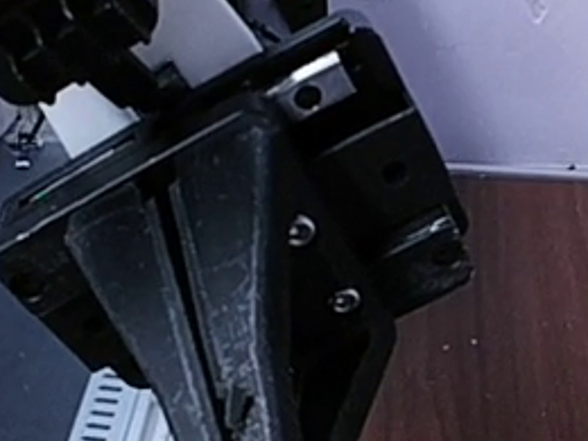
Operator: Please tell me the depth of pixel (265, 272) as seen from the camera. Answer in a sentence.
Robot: It's roughly 12.9 centimetres from the lens.
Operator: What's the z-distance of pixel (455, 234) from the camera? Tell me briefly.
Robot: Approximately 17.3 centimetres.
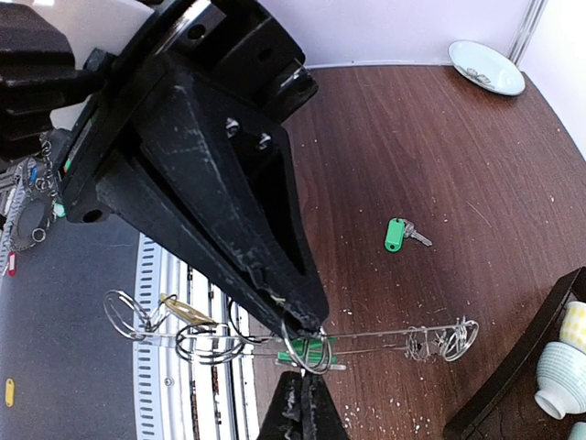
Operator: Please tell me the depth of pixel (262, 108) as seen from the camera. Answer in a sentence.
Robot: It's roughly 11.4 centimetres from the lens.
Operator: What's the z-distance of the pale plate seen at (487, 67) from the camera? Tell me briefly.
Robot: Approximately 57.2 centimetres.
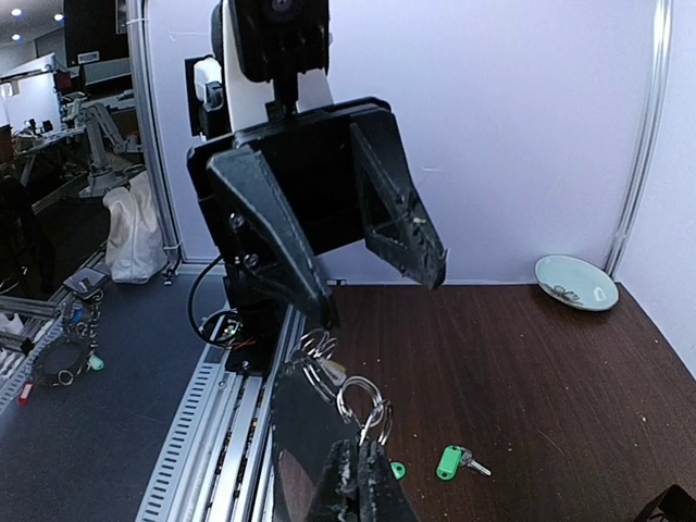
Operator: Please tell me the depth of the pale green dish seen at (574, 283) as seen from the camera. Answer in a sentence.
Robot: It's roughly 68.9 centimetres from the lens.
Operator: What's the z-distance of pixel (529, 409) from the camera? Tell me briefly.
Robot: Approximately 45.0 centimetres.
